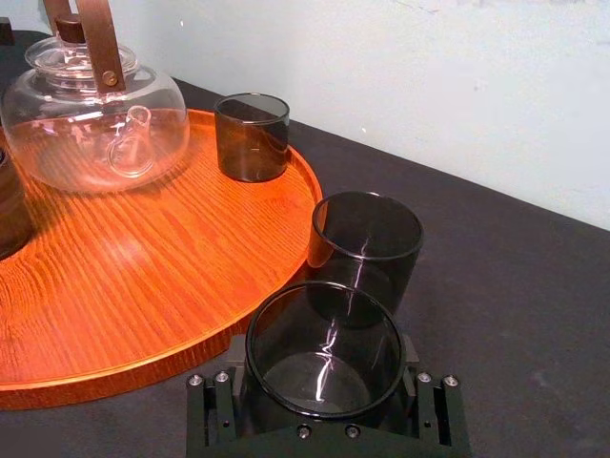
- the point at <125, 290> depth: 23.2 cm.
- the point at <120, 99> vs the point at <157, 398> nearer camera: The point at <157, 398>.
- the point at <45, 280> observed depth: 23.3 cm.
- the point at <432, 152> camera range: 39.9 cm.
